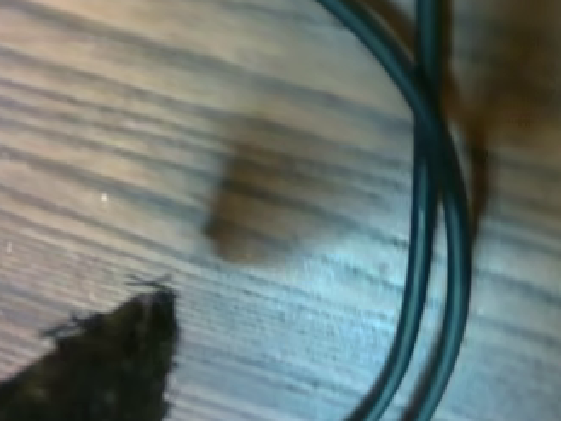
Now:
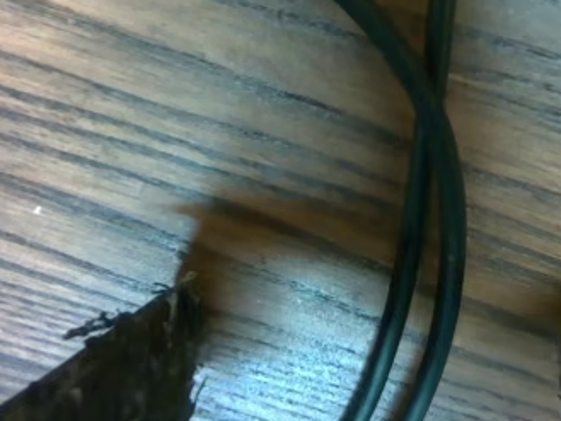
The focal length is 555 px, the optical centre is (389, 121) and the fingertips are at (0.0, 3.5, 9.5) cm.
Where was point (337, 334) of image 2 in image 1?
[368, 301]
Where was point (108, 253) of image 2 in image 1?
[166, 232]
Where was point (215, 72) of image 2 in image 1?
[233, 72]
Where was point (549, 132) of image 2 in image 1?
[558, 114]
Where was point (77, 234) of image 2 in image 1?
[139, 217]
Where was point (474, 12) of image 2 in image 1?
out of view
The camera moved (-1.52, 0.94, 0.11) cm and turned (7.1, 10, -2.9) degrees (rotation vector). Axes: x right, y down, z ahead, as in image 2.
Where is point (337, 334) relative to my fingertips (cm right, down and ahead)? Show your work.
Match in image 1: (368, 301)
Lens distortion: small
Without the rotation = (368, 301) rotated by (-7.1, -10, 2.9) degrees = (254, 382)
Shift in x = 254 - 337 = -83 px
Pixels from centre = 254 - 389 = -135 px
Depth = (focal length × move right - pixels from centre × move ahead) / shift = (555 × (-1.52) - (-135) × 0.11) / (-83) = (-843.6 - (-14.85)) / (-83) = -828.75 / (-83) = 10.0 cm
Right of the camera = (x - centre x) × depth / focal length = (337 - 389) × 10.0 / 555 = -0.9 cm
Down from the camera = (y - centre y) × depth / focal length = (334 - 121) × 10.0 / 555 = 3.8 cm
From the fingertips = (right, down, depth) - fingertips = (-0.9, 3.8, 10.0) - (0.0, 3.5, 9.5) = (-0.9, 0.3, 0.5) cm
Between the fingers? yes
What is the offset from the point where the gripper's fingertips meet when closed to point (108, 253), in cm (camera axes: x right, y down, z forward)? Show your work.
Match in image 1: (166, 232)
Lens distortion: small
Without the rotation = (166, 232) rotated by (-7.1, -10, 2.9) degrees = (25, 305)
Shift in x = 25 - 108 = -83 px
Pixels from centre = 25 - 389 = -364 px
Depth = (focal length × move right - pixels from centre × move ahead) / shift = (555 × (-1.52) - (-364) × 0.11) / (-83) = (-843.6 - (-40.04)) / (-83) = -803.56 / (-83) = 9.7 cm
Right of the camera = (x - centre x) × depth / focal length = (108 - 389) × 9.7 / 555 = -4.9 cm
Down from the camera = (y - centre y) × depth / focal length = (253 - 121) × 9.7 / 555 = 2.3 cm
From the fingertips = (right, down, depth) - fingertips = (-4.9, 2.3, 9.7) - (0.0, 3.5, 9.5) = (-4.9, -1.2, 0.2) cm
Between the fingers? maybe
